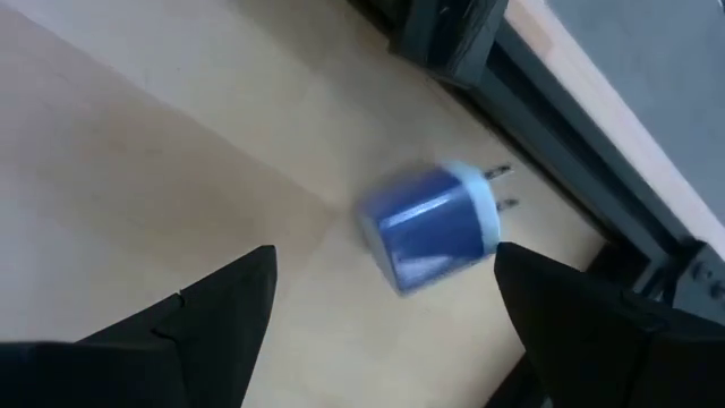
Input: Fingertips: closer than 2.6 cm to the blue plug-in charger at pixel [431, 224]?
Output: yes
